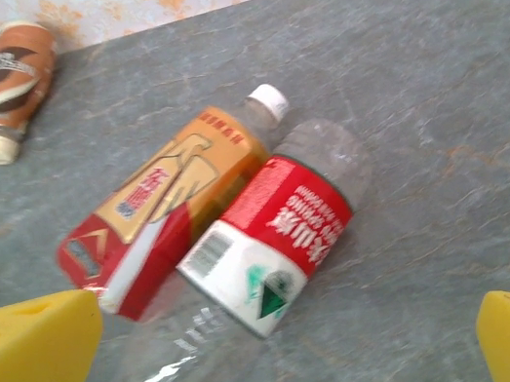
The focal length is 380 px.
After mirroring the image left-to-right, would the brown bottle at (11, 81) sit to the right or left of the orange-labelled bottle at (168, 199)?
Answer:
right
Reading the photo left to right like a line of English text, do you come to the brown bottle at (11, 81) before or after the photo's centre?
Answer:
before
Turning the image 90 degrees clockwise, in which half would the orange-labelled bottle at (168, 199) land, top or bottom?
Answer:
top
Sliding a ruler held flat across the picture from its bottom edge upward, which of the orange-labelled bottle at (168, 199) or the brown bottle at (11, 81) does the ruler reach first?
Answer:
the orange-labelled bottle
